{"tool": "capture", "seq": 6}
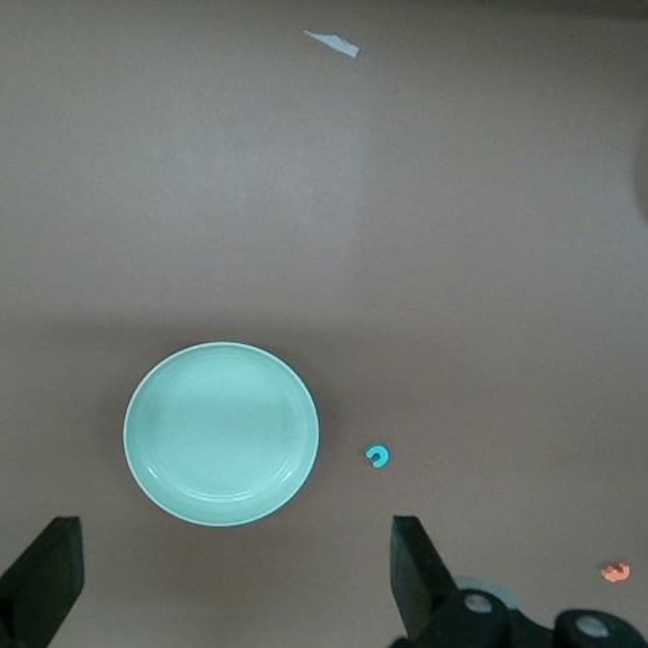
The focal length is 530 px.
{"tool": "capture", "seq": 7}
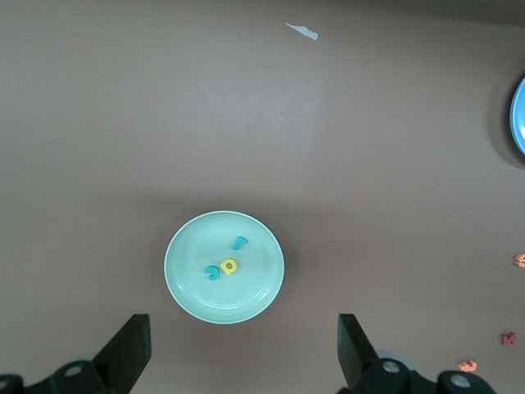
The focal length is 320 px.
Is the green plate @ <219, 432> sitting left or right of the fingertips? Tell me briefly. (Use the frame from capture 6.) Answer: Left, as far as I can tell.
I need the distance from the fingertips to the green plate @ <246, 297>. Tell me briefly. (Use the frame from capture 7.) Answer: 16.0 inches in a straight line.
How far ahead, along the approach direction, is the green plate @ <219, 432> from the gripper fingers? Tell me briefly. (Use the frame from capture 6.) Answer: About 15.1 inches, forward only.
